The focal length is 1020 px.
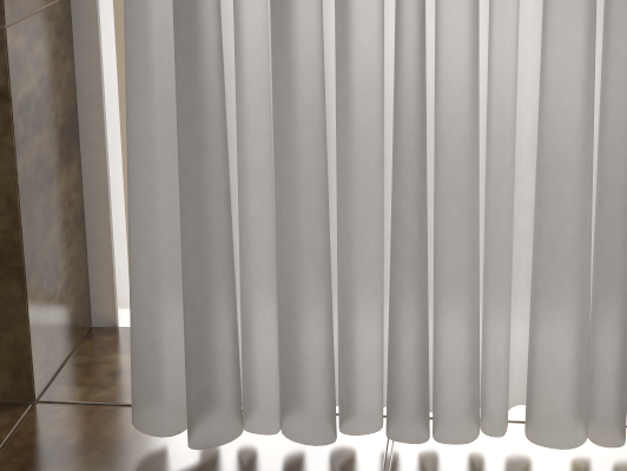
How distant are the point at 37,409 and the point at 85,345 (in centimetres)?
11

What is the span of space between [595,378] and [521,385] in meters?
0.08

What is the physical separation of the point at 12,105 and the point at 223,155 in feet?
0.69

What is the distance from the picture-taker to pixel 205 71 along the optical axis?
80 centimetres

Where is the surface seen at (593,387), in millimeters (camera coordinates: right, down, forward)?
(233, 124, 876)

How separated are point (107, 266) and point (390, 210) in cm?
37

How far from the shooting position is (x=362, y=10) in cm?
77

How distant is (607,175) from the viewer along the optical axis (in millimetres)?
797

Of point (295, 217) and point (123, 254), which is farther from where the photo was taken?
point (123, 254)

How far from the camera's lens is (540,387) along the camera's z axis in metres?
0.88

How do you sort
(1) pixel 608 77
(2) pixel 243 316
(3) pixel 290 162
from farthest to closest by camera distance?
(2) pixel 243 316, (3) pixel 290 162, (1) pixel 608 77

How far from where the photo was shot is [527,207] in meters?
0.86

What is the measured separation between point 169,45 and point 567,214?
342mm

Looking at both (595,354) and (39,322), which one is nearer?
(595,354)

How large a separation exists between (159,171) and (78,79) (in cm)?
25

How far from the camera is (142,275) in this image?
88cm

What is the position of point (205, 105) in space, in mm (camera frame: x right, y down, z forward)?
(-85, -101, 808)

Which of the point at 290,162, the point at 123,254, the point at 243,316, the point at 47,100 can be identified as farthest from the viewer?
the point at 123,254

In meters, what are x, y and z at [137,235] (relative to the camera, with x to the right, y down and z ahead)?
(-0.14, 0.00, 0.87)

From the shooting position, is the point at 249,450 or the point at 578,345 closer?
the point at 578,345

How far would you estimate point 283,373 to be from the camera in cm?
90

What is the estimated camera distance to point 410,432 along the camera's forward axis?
2.95ft

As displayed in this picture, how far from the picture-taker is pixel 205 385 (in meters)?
0.90
